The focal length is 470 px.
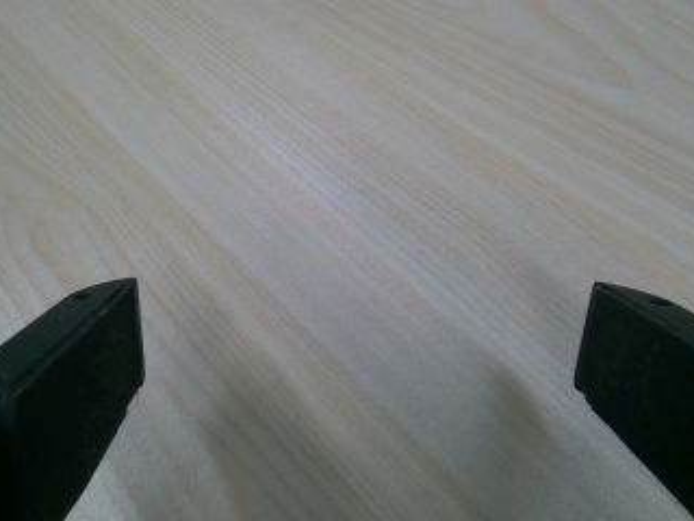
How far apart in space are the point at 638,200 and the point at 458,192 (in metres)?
0.05

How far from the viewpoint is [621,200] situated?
14.0 cm

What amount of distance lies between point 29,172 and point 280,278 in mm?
90

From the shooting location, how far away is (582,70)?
162 millimetres

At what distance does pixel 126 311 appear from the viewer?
8.0cm

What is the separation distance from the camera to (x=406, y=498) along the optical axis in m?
0.10

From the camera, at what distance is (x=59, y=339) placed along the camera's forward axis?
63 mm

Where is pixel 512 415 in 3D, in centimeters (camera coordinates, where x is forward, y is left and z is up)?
(11.3, -3.9, -3.6)

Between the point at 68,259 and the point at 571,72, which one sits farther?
the point at 571,72

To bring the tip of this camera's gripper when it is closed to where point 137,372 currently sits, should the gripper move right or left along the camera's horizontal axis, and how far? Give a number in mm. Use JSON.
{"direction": "left", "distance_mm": 40}

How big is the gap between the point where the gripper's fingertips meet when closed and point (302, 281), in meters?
0.02

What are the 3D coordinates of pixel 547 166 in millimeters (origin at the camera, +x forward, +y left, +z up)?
(145, -59, 28)

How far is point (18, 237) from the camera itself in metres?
0.13

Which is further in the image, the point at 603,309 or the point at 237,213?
the point at 237,213

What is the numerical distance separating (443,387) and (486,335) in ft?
0.06

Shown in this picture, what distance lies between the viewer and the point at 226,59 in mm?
163

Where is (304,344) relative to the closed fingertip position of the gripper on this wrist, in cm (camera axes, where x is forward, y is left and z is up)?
(0.7, 1.1, -1.5)

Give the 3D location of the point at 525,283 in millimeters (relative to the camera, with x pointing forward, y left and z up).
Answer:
(128, -47, -6)

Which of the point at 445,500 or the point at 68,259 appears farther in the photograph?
the point at 68,259

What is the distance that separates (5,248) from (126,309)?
79 millimetres

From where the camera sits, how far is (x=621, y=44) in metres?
0.17

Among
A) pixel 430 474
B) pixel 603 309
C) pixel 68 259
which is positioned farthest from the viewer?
pixel 68 259

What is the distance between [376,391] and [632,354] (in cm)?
5.5

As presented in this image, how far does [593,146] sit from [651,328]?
0.297 ft

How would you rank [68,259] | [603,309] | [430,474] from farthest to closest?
1. [68,259]
2. [430,474]
3. [603,309]

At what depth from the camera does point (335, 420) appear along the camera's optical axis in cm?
11.2

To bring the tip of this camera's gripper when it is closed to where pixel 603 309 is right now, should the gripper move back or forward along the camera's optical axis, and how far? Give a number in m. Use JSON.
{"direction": "back", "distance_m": 0.028}
